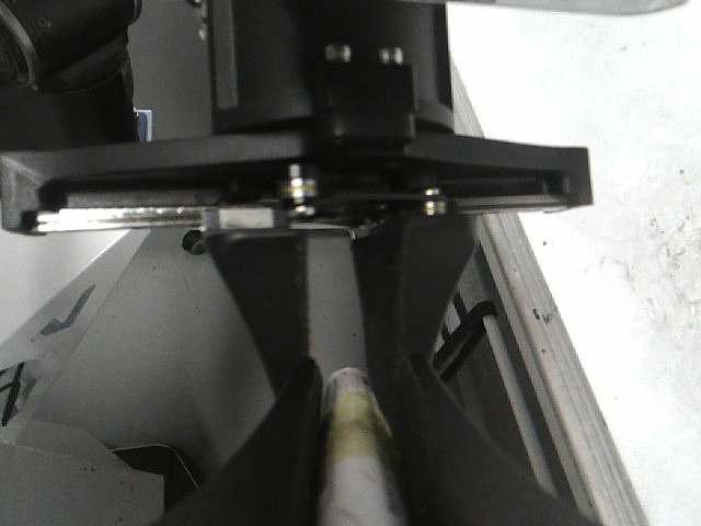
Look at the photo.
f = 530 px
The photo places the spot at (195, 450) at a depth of 103 centimetres.
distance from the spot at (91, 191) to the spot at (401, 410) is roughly 8 centimetres
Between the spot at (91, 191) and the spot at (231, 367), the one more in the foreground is the spot at (91, 191).
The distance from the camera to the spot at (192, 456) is 102 centimetres.
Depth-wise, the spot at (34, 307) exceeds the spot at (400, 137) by 25 centimetres.
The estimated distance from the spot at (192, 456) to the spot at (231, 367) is 19 centimetres.
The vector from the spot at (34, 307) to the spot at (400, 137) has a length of 34 centimetres.
